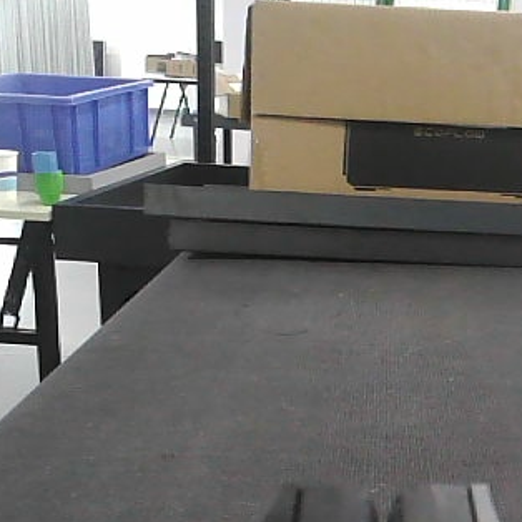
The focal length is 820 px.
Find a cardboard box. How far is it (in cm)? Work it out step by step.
Pixel: (414, 102)
Edge pixels: (444, 197), (453, 11)
Apparent size = √((453 - 444)² + (197 - 11)²) = 186 px
True size ≈ 21.1 cm
Depth = focal length × true size / apparent size = 820 × 21.1 / 186 = 93.0 cm
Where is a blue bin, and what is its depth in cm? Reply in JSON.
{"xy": [90, 118], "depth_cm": 152.0}
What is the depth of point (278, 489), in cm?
46.2
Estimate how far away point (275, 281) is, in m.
0.867
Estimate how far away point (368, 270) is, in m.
0.922
